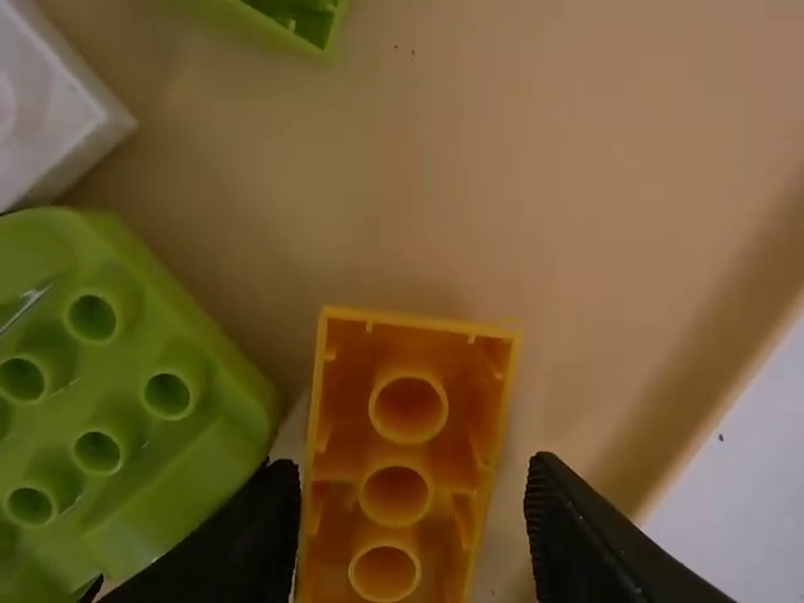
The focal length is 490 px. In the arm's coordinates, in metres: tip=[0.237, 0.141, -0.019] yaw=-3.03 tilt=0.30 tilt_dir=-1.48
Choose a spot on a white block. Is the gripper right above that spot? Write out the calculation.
White block: pixel (50, 106)
Where the gripper would land: (415, 484)
Error right in the picture ≈ -0.057 m
Error up in the picture ≈ 0.068 m
Picture right, in the arm's axes = (cos(yaw), sin(yaw)) = (cos(-3.03), sin(-3.03)) = (-0.994, -0.111)
Picture up, in the arm's axes = (-sin(yaw), cos(yaw)) = (0.111, -0.994)
Move = error right · picture right + error up · picture up = -0.057 · (-0.994, -0.111) + 0.068 · (0.111, -0.994) = (0.064, -0.061) m
Goal = tip + move = (0.237, 0.141) + (0.064, -0.061) = (0.301, 0.080) m
Length of the move = √(0.064² + (-0.061)²) = 0.088 m
Lined up (within 0.02 m)? 0.088 ≥ 0.02, so no
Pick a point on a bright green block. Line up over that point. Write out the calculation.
Bright green block: pixel (127, 407)
Where the gripper would land: (415, 484)
Error right in the picture ≈ -0.044 m
Error up in the picture ≈ 0.022 m
Picture right, in the arm's axes = (cos(yaw), sin(yaw)) = (cos(-3.03), sin(-3.03)) = (-0.994, -0.111)
Picture up, in the arm's axes = (-sin(yaw), cos(yaw)) = (0.111, -0.994)
Move = error right · picture right + error up · picture up = -0.044 · (-0.994, -0.111) + 0.022 · (0.111, -0.994) = (0.046, -0.017) m
Goal = tip + move = (0.237, 0.141) + (0.046, -0.017) = (0.283, 0.124) m
Length of the move = √(0.046² + (-0.017)²) = 0.049 m
Lined up already (within 0.02 m)? 0.049 ≥ 0.02, so no
